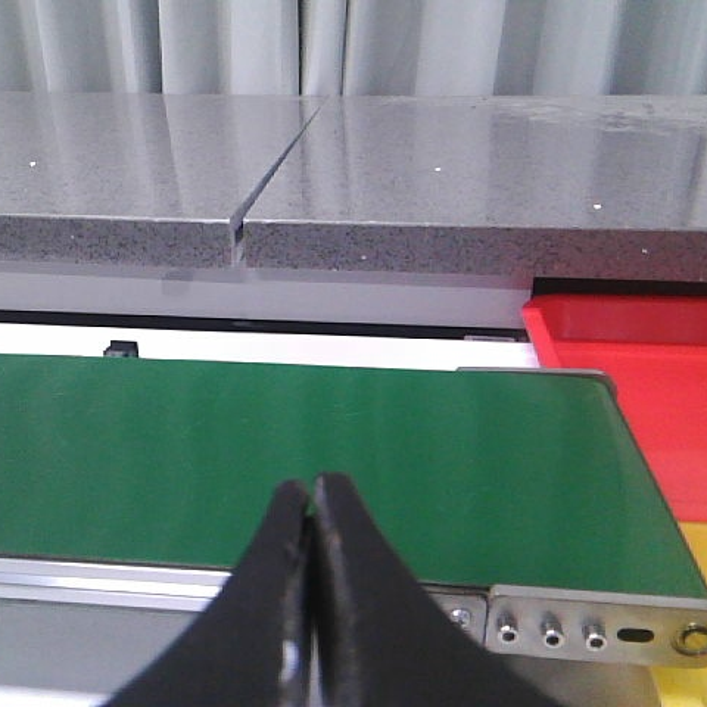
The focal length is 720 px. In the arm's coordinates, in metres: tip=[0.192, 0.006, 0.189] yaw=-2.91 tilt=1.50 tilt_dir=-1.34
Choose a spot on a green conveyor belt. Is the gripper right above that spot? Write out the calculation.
Green conveyor belt: pixel (495, 477)
Going straight down, the gripper lands: below the image
Gap right in the image ≈ 0.071 m
Gap up in the image ≈ 0.157 m
Image right, in the arm's axes = (cos(yaw), sin(yaw)) = (cos(-2.91), sin(-2.91)) = (-0.973, -0.230)
Image up, in the arm's axes = (-sin(yaw), cos(yaw)) = (0.230, -0.973)
Move = gap right · image right + gap up · image up = 0.071 · (-0.973, -0.230) + 0.157 · (0.230, -0.973) = (-0.033, -0.169) m
Target = tip + move = (0.192, 0.006) + (-0.033, -0.169) = (0.159, -0.163) m
Distance to move = √((-0.033)² + (-0.169)²) = 0.172 m
Lined up (within 0.02 m)? 0.172 ≥ 0.02, so no
